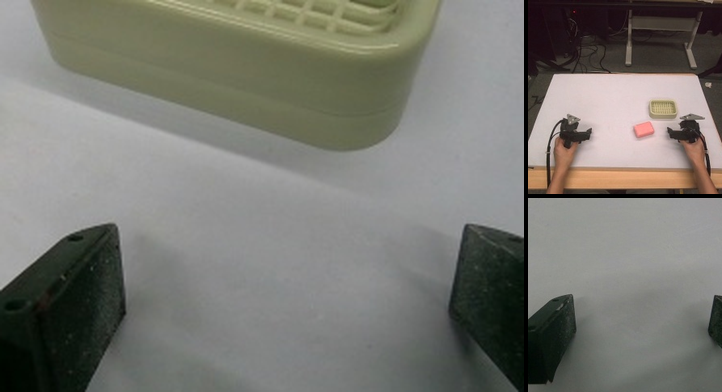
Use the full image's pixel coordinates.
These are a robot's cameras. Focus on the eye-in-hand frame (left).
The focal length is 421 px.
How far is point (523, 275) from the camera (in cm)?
7.1
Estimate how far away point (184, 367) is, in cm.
9.6
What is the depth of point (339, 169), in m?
0.121
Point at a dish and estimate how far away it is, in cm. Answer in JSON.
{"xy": [250, 58], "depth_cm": 10.8}
